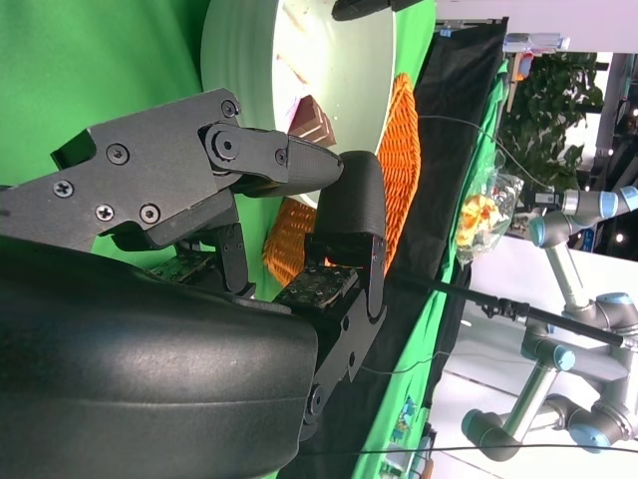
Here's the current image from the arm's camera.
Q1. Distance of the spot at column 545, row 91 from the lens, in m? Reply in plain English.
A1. Close to 3.82 m.

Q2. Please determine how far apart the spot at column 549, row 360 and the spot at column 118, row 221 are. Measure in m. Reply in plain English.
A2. The distance is about 1.49 m.

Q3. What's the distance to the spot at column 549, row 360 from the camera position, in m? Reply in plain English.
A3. Maybe 1.28 m.

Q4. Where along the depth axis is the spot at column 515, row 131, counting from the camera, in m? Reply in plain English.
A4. Roughly 3.93 m.

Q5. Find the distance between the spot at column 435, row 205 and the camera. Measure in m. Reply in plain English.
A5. Looks like 1.01 m.

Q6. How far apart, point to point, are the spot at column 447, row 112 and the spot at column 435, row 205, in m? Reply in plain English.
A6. roughly 0.28 m

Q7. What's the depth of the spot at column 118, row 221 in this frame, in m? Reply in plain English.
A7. Maybe 0.09 m.

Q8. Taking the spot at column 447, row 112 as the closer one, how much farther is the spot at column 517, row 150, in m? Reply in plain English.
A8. Something like 2.82 m.

